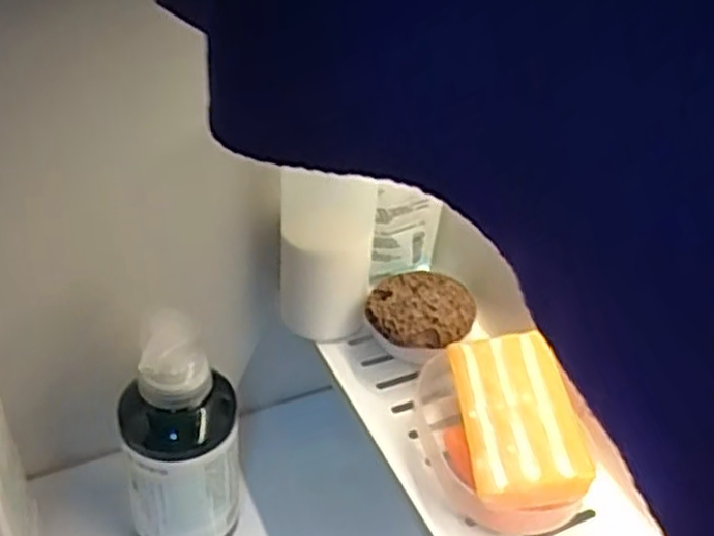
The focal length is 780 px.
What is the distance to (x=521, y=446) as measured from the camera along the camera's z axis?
0.418m

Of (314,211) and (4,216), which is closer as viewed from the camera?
(314,211)

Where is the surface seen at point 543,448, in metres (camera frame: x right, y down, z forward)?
(0.099, 0.096, 0.414)

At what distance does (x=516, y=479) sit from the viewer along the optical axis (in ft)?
1.325

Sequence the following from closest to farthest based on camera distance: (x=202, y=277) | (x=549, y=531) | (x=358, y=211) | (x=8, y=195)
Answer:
1. (x=549, y=531)
2. (x=358, y=211)
3. (x=8, y=195)
4. (x=202, y=277)

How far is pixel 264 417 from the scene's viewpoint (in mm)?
631

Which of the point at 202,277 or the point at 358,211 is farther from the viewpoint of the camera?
the point at 202,277

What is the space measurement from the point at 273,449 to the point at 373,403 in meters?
0.156

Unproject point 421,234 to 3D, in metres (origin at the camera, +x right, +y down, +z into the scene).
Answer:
(0.047, -0.025, 0.569)

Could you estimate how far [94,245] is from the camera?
1.977 feet

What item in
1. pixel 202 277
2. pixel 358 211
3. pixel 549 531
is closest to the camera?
pixel 549 531

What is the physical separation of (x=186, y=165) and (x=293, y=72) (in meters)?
0.268

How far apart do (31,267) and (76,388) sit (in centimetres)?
10.9

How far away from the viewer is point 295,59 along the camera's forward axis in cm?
25.2

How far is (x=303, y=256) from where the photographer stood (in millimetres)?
502

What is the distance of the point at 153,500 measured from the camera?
47.9 cm

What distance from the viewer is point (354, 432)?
601mm

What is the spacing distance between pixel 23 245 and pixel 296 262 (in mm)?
230

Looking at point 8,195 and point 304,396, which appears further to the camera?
point 304,396

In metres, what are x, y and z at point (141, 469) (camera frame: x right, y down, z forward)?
(-0.130, 0.121, 0.469)

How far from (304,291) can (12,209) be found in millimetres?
225

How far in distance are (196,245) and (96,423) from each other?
0.494 feet

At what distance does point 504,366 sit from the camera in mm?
459
